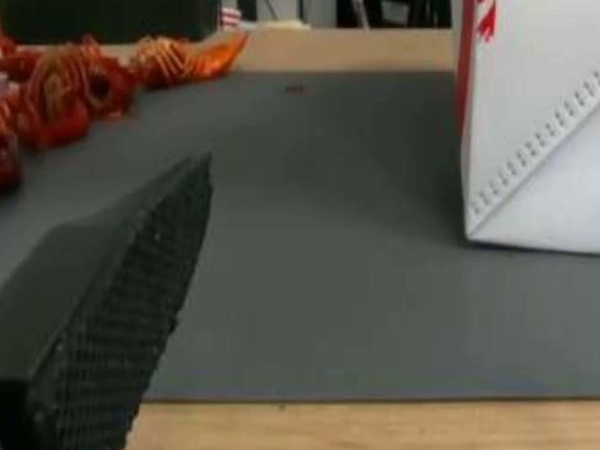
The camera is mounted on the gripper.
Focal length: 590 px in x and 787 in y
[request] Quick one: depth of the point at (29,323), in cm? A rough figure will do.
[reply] Roughly 8 centimeters.
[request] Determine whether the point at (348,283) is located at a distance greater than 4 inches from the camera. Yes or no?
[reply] Yes
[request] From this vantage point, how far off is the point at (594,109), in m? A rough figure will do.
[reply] Close to 0.22 meters.
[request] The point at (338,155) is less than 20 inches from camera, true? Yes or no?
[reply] Yes
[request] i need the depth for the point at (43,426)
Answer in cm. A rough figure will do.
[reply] Around 8 centimeters.
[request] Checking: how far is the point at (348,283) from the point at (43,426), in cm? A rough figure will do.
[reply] Estimated: 17 centimeters.
